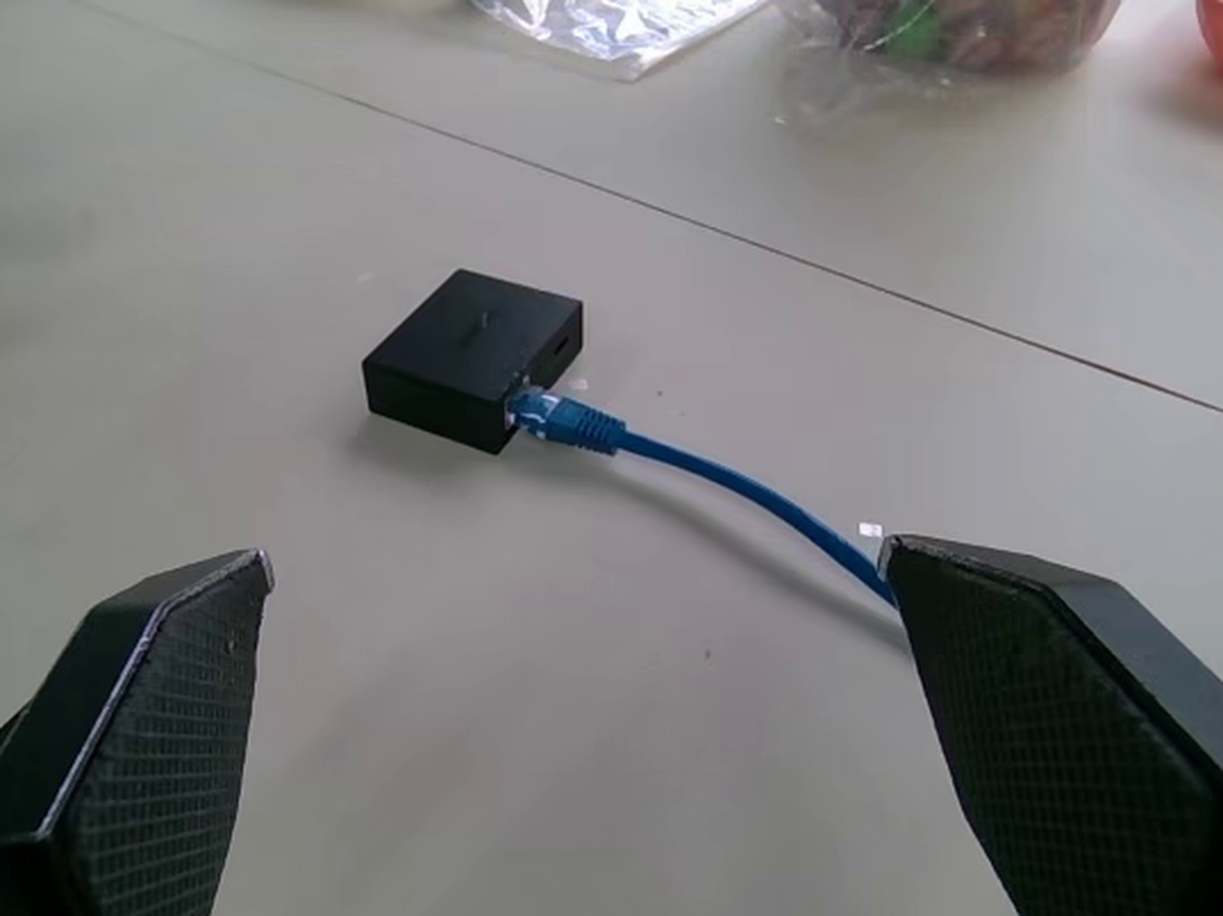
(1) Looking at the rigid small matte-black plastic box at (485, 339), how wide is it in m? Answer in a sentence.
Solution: It measures about 0.048 m.
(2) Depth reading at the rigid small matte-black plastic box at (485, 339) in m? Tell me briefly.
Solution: 0.257 m.
